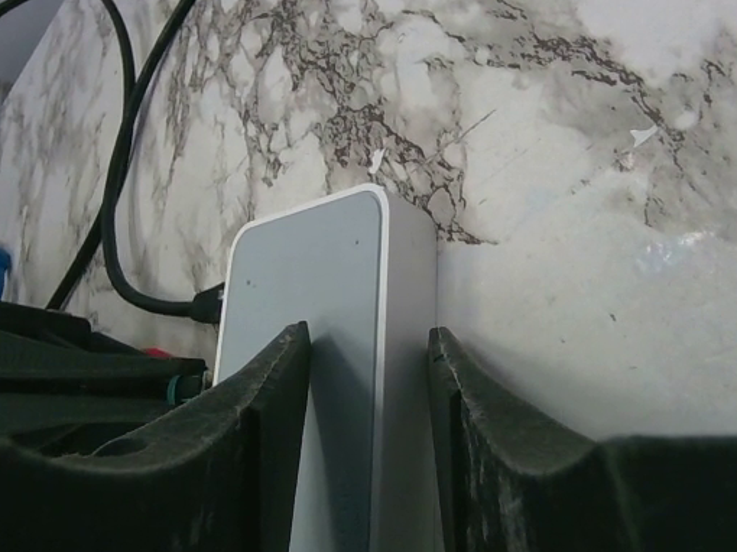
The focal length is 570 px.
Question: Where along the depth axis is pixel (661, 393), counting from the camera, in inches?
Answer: 4.5 in

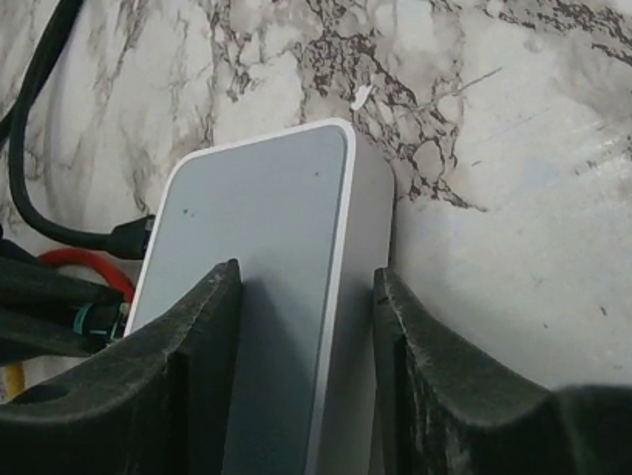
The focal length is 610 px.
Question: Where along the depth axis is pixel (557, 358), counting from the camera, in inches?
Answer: 5.2 in

